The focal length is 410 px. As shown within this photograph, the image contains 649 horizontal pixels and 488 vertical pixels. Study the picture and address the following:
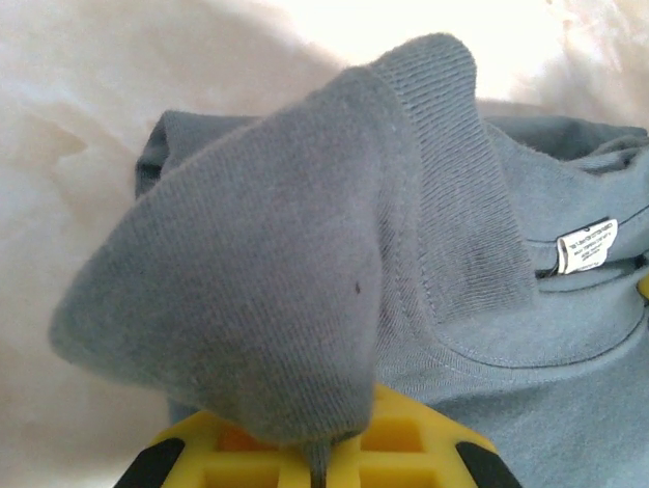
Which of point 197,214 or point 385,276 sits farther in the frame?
point 385,276

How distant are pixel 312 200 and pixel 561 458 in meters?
0.129

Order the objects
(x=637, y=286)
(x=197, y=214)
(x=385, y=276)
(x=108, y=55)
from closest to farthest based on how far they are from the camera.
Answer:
(x=197, y=214), (x=385, y=276), (x=108, y=55), (x=637, y=286)

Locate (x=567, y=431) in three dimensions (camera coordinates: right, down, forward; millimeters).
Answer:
(80, 61, 133)

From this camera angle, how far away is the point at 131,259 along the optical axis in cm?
5.7

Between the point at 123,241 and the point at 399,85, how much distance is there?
50 mm

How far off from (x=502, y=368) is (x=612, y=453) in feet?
0.215

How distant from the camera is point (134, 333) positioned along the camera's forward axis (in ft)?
0.191

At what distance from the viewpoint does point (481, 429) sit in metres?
0.121

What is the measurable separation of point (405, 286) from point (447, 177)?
0.023m

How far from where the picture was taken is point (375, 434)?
7.2 cm

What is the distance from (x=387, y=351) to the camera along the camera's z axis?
9.2 cm

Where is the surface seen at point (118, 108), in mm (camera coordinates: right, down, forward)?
(-54, -36, 106)

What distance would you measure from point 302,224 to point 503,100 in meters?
0.162

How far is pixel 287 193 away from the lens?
6.0cm

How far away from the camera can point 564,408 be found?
0.134 meters

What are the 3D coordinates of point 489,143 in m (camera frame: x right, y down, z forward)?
(0.031, -0.019, 0.078)

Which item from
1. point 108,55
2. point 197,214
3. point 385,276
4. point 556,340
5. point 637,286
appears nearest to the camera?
point 197,214

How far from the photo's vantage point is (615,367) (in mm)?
149

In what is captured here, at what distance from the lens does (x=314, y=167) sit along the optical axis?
0.202 ft

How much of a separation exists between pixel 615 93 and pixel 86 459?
0.299 meters

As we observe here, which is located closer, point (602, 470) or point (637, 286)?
point (602, 470)

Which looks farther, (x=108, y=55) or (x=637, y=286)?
(x=637, y=286)
